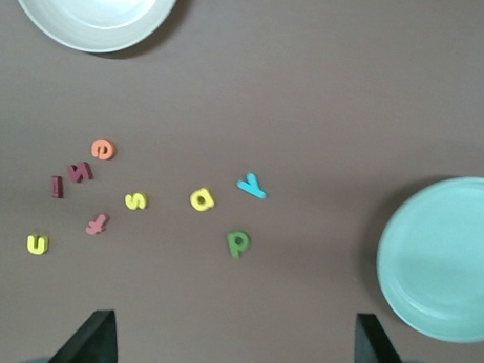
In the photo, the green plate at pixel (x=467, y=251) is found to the right of the gripper.
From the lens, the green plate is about 475 millimetres away.
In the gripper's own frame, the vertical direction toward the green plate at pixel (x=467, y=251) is down.
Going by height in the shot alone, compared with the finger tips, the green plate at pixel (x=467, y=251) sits higher.
